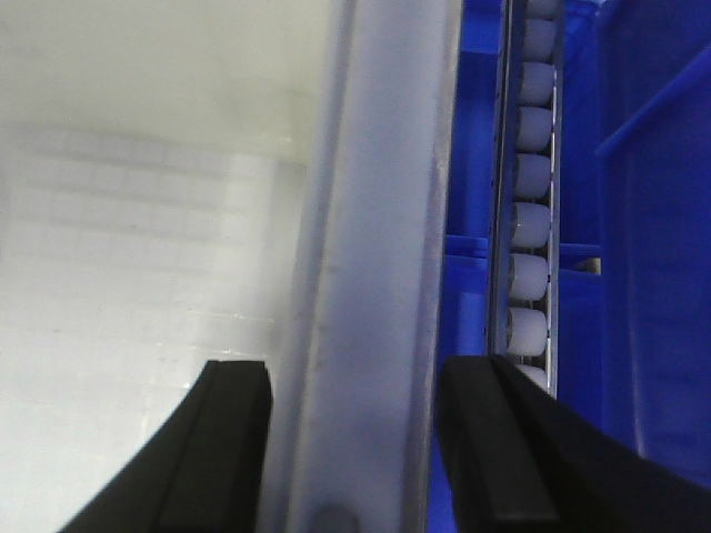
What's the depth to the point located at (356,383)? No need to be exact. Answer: roughly 10 cm
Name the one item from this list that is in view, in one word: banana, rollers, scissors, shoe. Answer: Rollers
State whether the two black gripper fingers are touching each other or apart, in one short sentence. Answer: The two black gripper fingers are apart.
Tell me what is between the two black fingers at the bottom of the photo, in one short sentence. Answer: A long, smooth grey object is between the two black fingers.
